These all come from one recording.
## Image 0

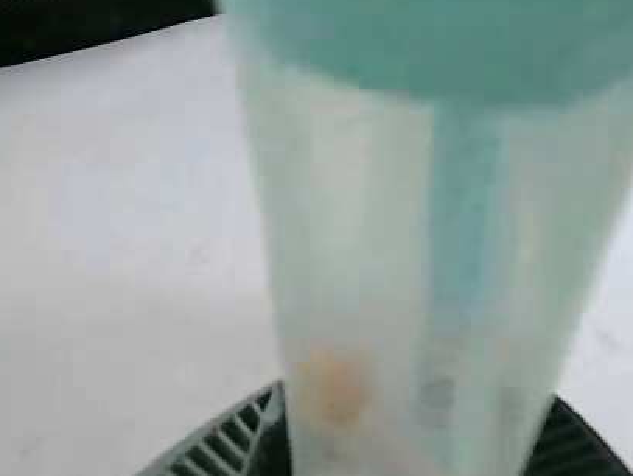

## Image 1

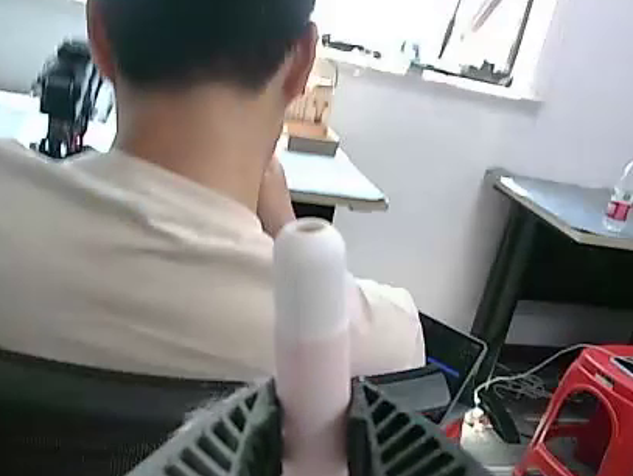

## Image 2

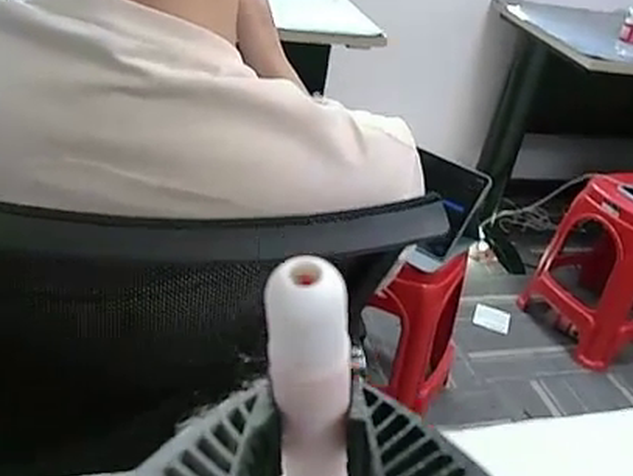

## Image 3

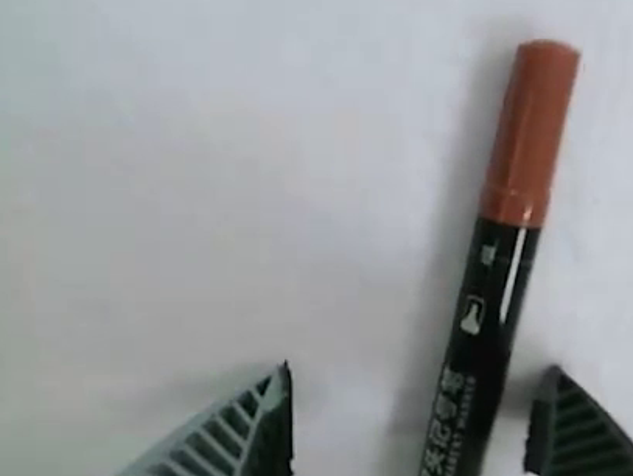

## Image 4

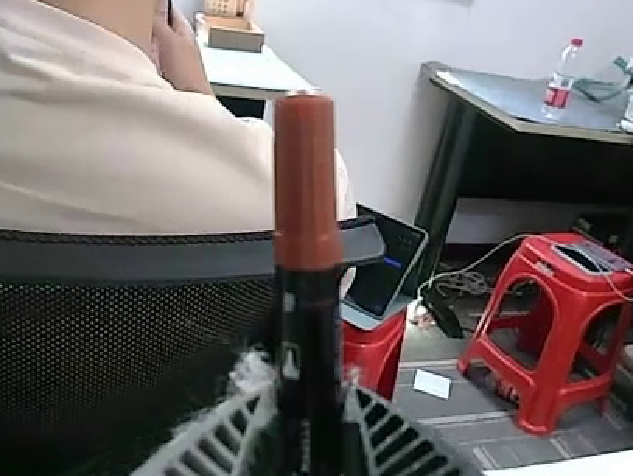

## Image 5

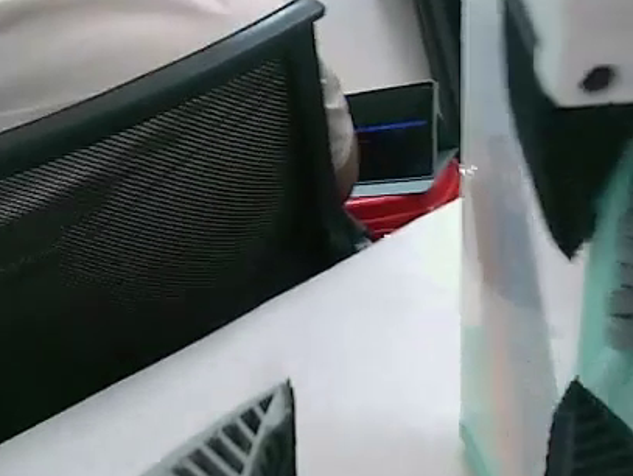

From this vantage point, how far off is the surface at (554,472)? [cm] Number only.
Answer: 10.9
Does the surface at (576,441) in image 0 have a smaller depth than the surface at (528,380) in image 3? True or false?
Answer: true
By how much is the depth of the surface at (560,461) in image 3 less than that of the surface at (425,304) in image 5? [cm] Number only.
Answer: 31.3
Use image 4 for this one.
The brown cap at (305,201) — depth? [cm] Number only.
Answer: 11.5
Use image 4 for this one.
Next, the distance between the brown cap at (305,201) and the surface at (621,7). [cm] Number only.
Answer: 259.8
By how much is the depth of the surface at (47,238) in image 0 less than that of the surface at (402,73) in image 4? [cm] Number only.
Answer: 200.8
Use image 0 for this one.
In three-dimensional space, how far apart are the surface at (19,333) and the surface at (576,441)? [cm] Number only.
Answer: 23.9
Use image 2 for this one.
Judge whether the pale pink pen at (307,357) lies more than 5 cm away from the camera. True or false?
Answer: true
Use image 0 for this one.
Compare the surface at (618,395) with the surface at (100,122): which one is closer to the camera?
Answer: surface at (618,395)
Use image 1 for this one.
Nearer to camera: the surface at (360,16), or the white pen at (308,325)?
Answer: white pen at (308,325)
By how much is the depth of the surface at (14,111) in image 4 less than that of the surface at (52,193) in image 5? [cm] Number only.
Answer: 6.7
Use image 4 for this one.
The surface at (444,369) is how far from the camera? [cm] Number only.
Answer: 196.2
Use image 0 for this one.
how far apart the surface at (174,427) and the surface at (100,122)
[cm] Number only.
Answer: 19.1
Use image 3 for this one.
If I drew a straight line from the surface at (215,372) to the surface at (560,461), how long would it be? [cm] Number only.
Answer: 6.5
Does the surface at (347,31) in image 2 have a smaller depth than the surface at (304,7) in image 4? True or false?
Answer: true
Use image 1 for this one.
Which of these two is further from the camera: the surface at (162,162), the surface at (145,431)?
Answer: surface at (162,162)
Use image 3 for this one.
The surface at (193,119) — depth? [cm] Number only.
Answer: 12.3
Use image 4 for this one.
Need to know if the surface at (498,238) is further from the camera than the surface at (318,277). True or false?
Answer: true
